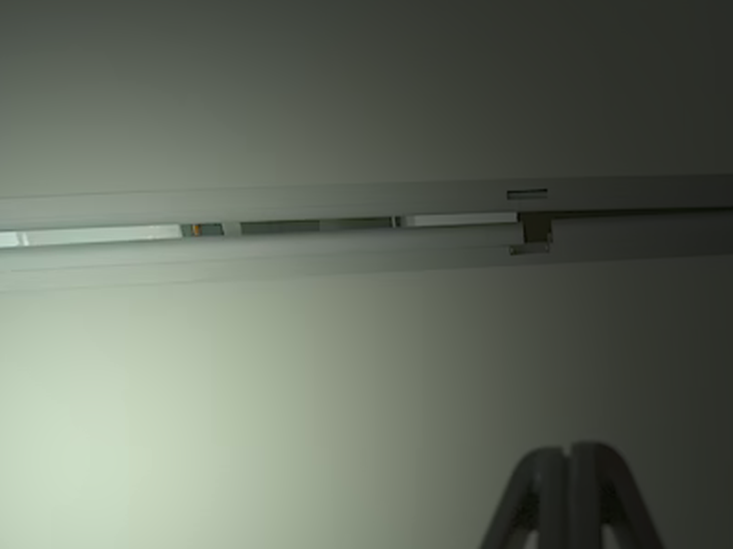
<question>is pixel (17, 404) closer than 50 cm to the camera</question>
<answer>no</answer>
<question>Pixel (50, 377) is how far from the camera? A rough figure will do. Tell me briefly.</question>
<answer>I'd estimate 88 cm.</answer>
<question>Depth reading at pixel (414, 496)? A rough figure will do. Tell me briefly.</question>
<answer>Maybe 90 cm.</answer>
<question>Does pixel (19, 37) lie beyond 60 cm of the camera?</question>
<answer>yes</answer>
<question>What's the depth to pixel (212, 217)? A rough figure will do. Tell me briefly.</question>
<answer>82 cm or so.</answer>
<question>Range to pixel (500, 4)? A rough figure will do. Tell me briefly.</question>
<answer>73 cm or so.</answer>
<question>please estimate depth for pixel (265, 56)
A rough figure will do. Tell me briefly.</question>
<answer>Its depth is about 77 cm.</answer>
